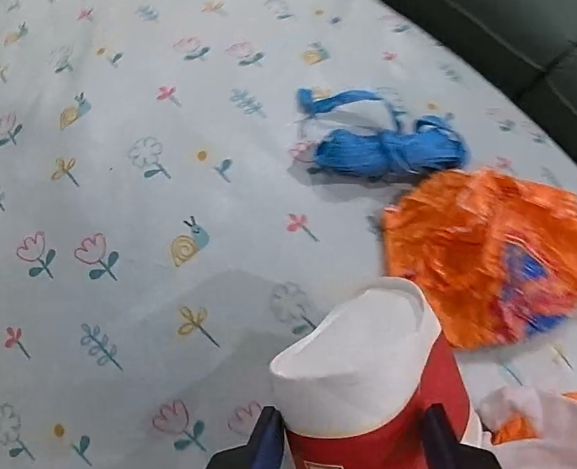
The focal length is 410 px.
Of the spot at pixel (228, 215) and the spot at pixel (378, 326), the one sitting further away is the spot at pixel (228, 215).
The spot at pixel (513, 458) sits 12cm from the camera.
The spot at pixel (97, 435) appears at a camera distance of 14cm.
